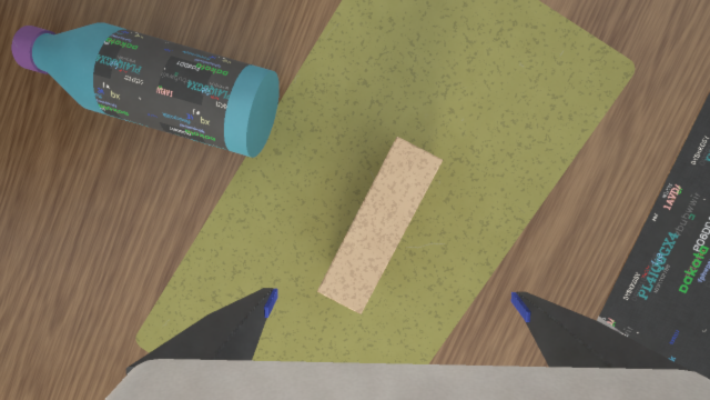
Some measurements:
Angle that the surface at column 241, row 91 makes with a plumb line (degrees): 72
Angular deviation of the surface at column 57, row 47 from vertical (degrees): 61
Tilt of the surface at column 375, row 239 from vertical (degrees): 90
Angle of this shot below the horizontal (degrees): 84
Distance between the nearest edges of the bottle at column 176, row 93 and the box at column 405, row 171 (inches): 3.3
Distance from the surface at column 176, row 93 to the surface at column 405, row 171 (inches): 5.9
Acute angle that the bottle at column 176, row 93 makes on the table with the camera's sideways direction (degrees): 16
